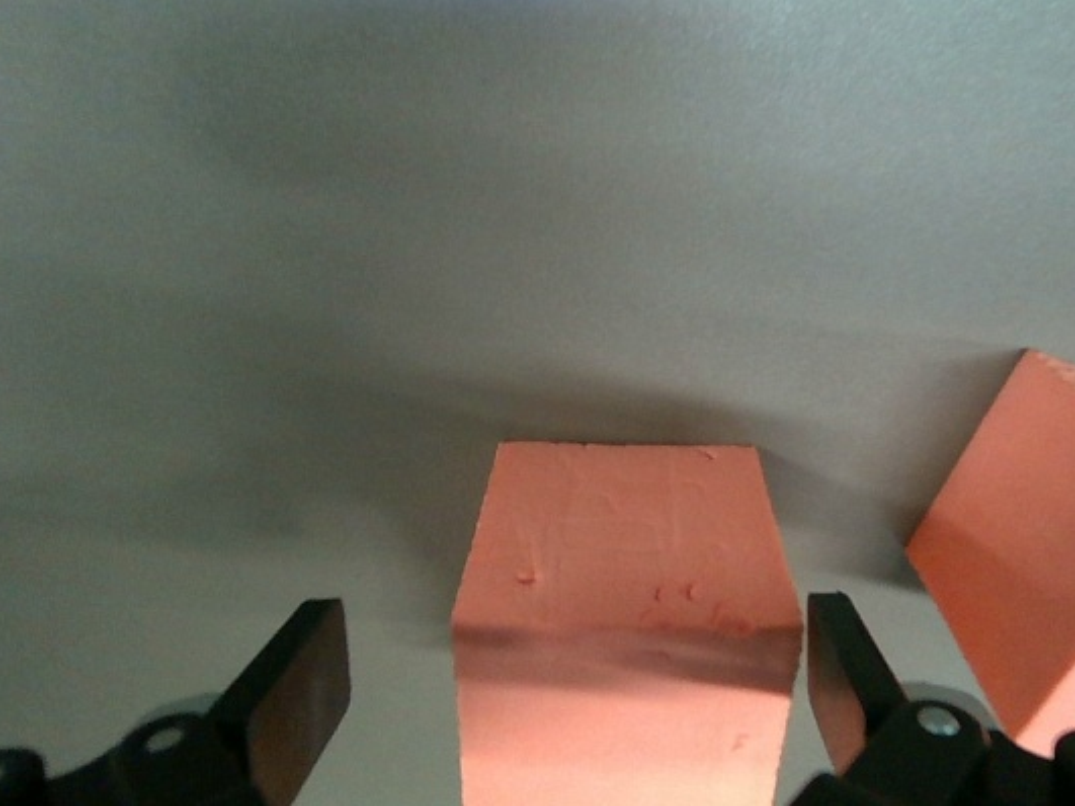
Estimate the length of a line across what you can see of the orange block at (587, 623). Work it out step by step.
Real span ~ 6.1 cm
Opposite edges: (452, 623), (800, 623)
Span in the image = 800 - 452 = 348 px
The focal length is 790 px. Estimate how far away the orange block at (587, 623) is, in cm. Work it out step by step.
Distance = focal length * real span / span in the image = 790 * 6.1 / 348 = 13.8 cm
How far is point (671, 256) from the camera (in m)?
0.17
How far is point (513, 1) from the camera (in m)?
0.15
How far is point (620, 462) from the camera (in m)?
0.18
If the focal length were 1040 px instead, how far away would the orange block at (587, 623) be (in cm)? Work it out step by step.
Distance = focal length * real span / span in the image = 1040 * 6.1 / 348 = 18.2 cm
